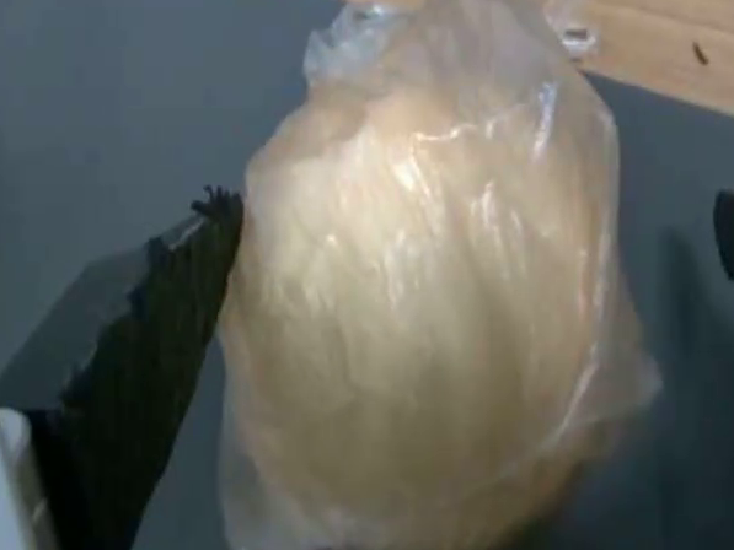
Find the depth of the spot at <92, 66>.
~209 millimetres
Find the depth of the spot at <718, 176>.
~130 millimetres
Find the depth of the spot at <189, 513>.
~130 millimetres
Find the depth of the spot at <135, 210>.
~172 millimetres
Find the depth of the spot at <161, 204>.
~170 millimetres
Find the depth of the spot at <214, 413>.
~139 millimetres
